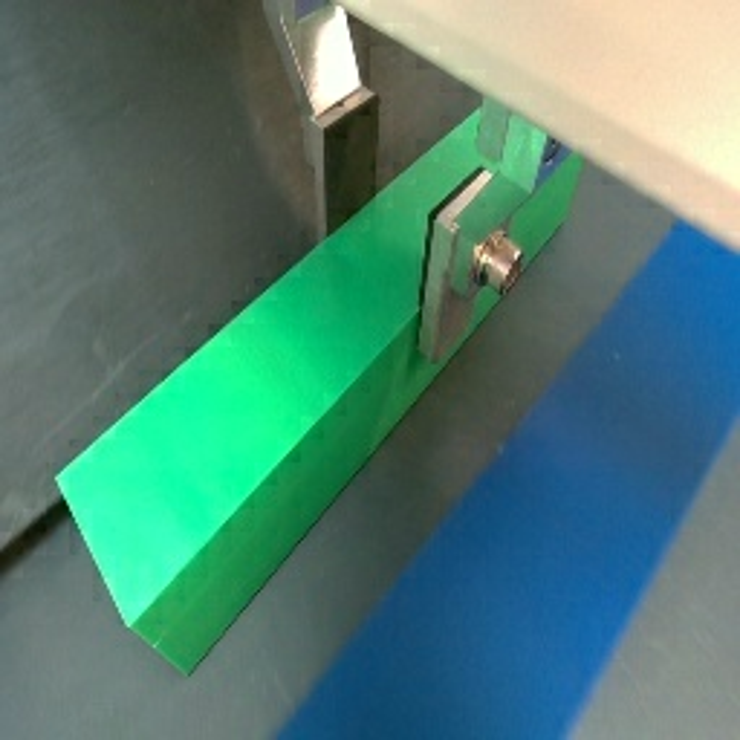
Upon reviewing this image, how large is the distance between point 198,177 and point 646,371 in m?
0.145

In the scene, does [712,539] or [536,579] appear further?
[712,539]

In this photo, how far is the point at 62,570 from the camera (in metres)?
0.135

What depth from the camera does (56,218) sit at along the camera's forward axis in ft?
0.438

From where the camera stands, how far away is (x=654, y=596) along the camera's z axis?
0.128 m

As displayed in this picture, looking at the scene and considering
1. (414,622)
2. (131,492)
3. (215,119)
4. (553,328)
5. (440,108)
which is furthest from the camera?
(440,108)

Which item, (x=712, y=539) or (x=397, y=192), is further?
(x=397, y=192)

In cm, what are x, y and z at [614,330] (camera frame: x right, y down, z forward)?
(7.1, -0.9, 12.6)

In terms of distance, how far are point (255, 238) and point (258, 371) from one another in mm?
47

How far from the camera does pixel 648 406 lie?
11.4 centimetres

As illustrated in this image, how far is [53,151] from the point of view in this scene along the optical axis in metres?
0.133

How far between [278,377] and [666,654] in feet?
0.398

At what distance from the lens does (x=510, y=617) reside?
0.091m

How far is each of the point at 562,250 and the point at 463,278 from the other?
0.309ft

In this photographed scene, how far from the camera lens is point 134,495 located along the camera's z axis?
117mm

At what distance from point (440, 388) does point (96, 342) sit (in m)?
0.114

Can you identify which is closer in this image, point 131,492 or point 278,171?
point 131,492

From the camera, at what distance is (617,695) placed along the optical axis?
117 mm

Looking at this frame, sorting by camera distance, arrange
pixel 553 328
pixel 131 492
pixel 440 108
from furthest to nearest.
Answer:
pixel 440 108 → pixel 553 328 → pixel 131 492

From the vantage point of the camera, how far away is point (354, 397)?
0.139 meters

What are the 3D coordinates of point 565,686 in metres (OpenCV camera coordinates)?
(0.039, 0.045, 0.085)

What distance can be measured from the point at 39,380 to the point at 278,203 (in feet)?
0.290

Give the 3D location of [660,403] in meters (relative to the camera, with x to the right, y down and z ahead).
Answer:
(0.077, 0.006, 0.115)
